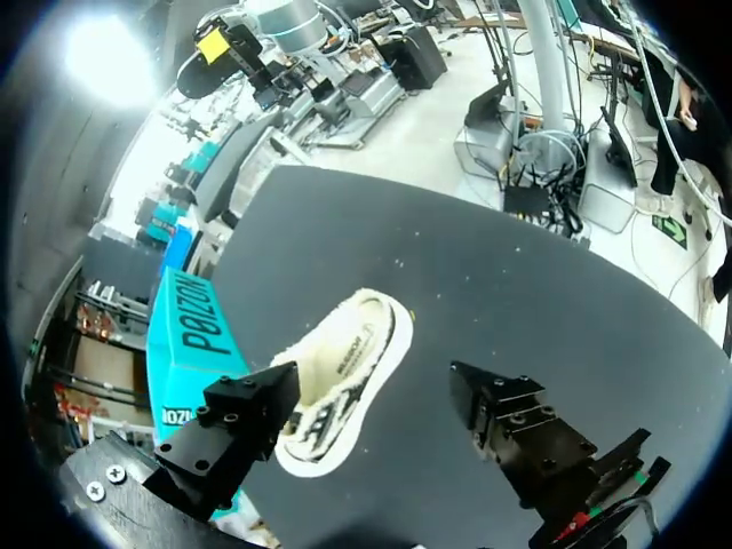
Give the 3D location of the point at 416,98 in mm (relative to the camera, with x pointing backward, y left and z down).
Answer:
(-1566, -368, -1505)

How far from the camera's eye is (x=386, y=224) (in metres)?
0.33

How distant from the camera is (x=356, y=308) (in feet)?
0.85

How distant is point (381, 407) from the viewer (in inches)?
9.66

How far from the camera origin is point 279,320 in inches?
14.94

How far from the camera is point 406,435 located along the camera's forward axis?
0.22 metres

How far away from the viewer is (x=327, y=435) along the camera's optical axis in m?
0.20

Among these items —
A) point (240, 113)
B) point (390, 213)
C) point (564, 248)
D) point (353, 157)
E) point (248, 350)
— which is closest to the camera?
point (564, 248)

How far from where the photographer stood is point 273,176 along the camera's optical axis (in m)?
0.61

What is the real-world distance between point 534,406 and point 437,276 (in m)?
0.21

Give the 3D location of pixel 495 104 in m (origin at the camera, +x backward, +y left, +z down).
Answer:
(-0.720, -0.522, -0.744)

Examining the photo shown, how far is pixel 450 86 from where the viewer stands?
1435 mm

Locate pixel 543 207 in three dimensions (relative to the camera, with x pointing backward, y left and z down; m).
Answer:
(-0.761, -0.688, -0.293)

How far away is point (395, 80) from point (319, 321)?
6.917 ft

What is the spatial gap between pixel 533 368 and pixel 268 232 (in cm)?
53.3

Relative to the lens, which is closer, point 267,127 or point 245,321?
point 245,321

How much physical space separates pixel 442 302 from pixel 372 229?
0.487 ft

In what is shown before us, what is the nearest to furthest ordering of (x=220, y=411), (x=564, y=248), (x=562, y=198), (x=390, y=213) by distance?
(x=220, y=411) < (x=564, y=248) < (x=390, y=213) < (x=562, y=198)

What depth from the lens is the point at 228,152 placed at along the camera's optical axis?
1.37m

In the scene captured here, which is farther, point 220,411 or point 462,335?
point 462,335

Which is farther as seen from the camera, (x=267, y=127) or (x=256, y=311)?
(x=267, y=127)

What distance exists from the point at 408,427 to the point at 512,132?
1.03 metres

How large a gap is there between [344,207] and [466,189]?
0.84 metres
